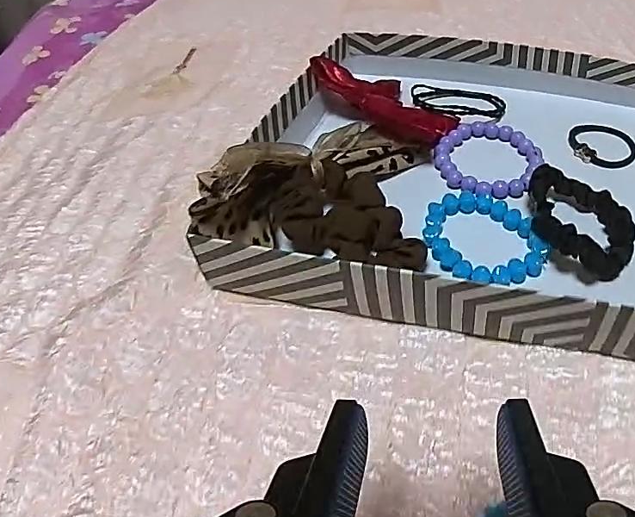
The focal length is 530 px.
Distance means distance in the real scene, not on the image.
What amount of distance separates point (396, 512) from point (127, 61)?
50.5cm

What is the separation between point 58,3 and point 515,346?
0.843 meters

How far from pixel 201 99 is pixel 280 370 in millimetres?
274

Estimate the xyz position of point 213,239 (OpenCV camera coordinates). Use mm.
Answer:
(-47, -9, 237)

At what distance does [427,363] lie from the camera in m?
0.217

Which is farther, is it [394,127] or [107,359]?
[394,127]

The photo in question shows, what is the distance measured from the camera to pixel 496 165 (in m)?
0.297

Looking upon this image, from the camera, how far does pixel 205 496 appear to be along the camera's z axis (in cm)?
19.2

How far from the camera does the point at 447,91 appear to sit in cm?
35.6

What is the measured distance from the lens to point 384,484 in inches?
7.23

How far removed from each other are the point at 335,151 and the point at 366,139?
0.024 meters

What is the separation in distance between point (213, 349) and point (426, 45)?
261 mm

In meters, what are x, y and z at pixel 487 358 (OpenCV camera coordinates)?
(0.071, 0.042, 0.213)

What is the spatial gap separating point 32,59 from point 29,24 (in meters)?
0.142

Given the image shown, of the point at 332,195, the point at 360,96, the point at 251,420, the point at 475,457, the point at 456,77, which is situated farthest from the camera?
the point at 456,77

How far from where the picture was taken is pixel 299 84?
0.332 m

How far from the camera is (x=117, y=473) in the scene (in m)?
0.204

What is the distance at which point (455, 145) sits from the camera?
1.035 feet

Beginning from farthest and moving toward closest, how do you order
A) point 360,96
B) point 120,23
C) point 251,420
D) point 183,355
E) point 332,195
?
point 120,23 → point 360,96 → point 332,195 → point 183,355 → point 251,420

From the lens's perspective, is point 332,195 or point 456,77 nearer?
point 332,195

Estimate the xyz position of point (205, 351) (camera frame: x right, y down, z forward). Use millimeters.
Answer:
(-53, 42, 241)

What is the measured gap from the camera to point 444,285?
20.1 cm

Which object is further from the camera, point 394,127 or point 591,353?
point 394,127
